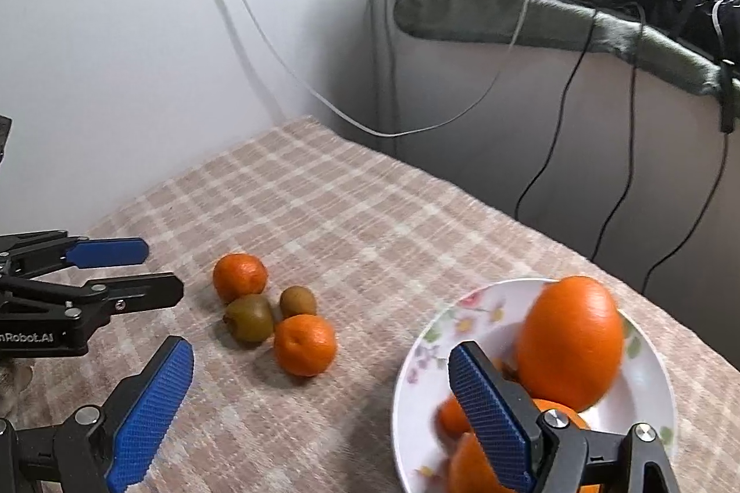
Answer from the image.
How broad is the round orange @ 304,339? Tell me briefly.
Just about 3.6 cm.
